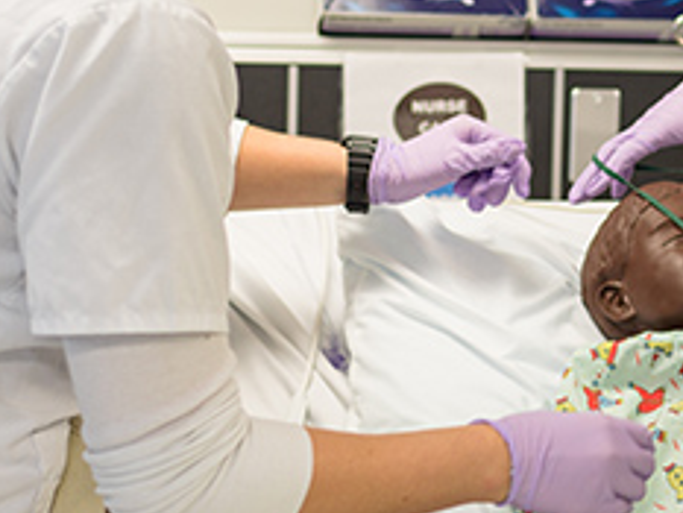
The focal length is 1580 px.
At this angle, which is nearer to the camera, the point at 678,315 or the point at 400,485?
the point at 400,485

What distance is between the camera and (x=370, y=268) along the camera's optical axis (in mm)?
2129

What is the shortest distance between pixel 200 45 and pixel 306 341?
933 millimetres

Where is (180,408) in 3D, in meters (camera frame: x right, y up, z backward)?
(-0.11, -0.11, -1.16)

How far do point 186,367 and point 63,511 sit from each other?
0.25 m

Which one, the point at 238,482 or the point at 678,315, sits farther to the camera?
the point at 678,315

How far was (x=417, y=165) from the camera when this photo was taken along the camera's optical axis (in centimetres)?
189

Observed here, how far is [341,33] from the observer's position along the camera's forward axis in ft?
7.69

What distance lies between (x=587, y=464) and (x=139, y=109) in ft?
1.75

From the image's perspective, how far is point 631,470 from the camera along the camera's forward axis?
4.72 feet

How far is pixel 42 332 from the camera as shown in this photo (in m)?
1.14

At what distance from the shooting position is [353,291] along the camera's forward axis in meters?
2.12

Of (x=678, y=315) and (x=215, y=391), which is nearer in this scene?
(x=215, y=391)

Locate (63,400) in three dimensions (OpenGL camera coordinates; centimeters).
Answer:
(-21, -11, -129)

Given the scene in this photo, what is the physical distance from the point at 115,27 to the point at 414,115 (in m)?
1.27

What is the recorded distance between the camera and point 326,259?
7.02 ft

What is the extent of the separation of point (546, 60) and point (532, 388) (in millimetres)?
595

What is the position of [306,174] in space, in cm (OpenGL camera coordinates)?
(-4, 10, -189)

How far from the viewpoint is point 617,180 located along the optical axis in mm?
1823

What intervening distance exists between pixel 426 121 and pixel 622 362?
0.67 metres

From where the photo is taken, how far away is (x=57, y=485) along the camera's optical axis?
1.32 m
